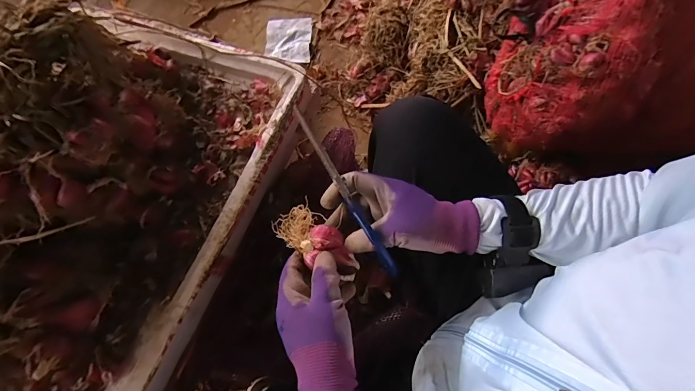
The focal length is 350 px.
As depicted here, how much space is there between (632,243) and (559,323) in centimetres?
7.2

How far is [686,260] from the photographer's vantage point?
194 millimetres

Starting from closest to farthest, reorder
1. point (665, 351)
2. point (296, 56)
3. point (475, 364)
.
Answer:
point (665, 351), point (475, 364), point (296, 56)

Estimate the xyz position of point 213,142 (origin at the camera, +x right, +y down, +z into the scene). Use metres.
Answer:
(-0.187, -0.074, 0.494)

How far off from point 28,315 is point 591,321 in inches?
19.38

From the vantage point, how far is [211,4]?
1.036 m

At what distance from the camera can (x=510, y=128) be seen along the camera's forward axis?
66.4cm

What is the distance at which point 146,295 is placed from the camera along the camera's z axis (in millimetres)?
421

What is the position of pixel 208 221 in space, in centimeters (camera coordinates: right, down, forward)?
(-17.4, 3.2, 44.3)

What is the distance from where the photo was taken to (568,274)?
248 millimetres

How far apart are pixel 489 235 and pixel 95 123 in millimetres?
391

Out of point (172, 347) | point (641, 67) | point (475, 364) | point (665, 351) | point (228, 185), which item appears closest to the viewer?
point (665, 351)

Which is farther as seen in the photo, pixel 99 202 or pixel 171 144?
pixel 171 144

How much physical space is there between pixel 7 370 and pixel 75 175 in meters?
0.216

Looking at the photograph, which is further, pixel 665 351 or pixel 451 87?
pixel 451 87

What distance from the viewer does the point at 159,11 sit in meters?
1.045

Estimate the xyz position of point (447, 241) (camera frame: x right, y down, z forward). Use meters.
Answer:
(0.096, 0.044, 0.341)

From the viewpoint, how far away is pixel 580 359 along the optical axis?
200mm

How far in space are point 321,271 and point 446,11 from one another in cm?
76.2

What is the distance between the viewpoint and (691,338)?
16.9 cm

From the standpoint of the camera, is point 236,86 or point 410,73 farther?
point 410,73

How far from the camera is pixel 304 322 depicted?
302mm

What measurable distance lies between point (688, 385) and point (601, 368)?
0.036 meters
